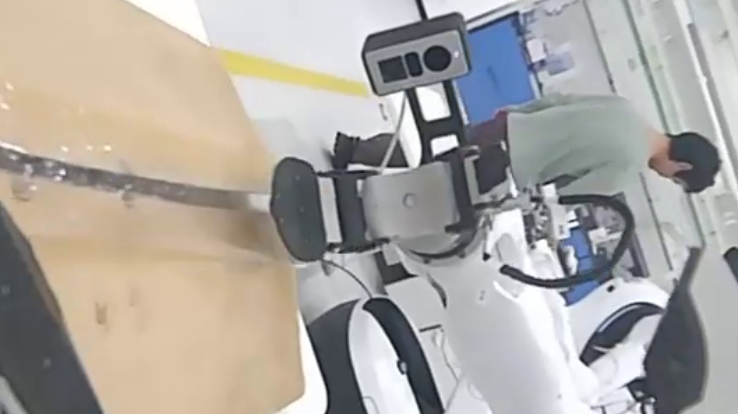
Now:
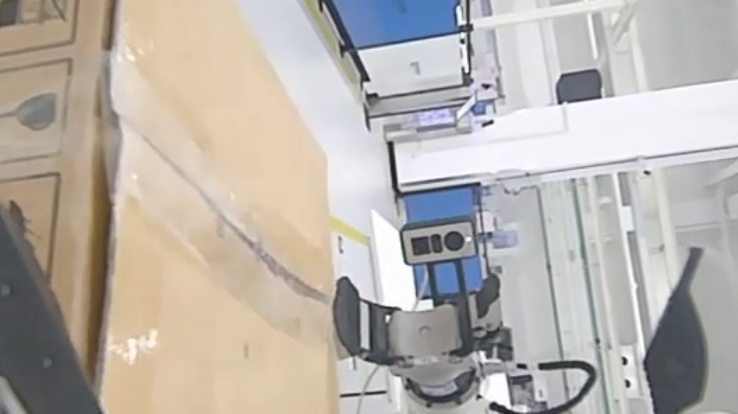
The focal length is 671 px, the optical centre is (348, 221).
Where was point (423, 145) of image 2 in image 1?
out of view
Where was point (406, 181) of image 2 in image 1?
hidden
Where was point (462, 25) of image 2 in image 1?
out of view
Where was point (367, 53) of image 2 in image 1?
out of view
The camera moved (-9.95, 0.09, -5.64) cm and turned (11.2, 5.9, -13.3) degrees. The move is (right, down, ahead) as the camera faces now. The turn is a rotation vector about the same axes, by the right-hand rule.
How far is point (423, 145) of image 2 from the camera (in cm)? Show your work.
Match in image 1: out of view, so can't triangulate
Depth by eye ≈ 654.7 cm
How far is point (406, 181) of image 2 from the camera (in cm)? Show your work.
Match in image 1: hidden, so can't triangulate
Depth by eye ≈ 660.1 cm
